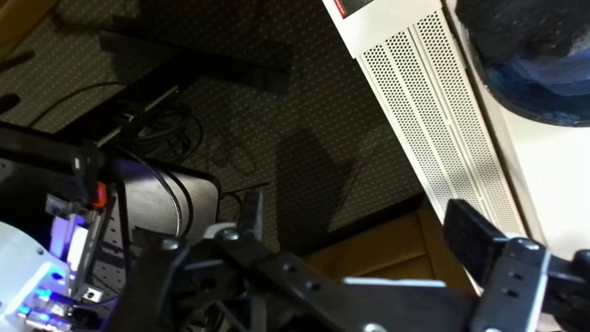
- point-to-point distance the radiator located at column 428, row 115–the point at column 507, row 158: 13.2 cm
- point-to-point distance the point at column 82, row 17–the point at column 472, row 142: 121.5 cm
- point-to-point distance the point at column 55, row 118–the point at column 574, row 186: 160.3 cm
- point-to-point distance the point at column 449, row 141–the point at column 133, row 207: 48.3 cm
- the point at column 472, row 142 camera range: 51.4 cm
